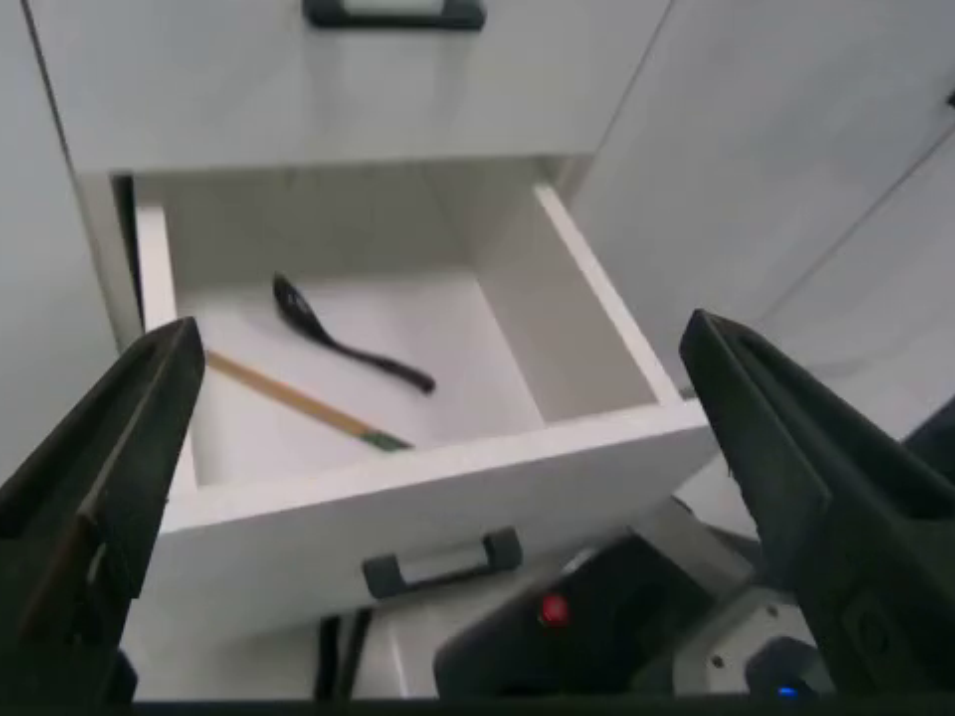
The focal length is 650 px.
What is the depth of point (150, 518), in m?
0.10
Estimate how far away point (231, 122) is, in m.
0.39
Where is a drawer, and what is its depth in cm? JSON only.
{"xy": [197, 82], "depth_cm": 36.3}
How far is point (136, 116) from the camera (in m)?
0.37
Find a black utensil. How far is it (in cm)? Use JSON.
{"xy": [291, 305], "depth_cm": 52.1}
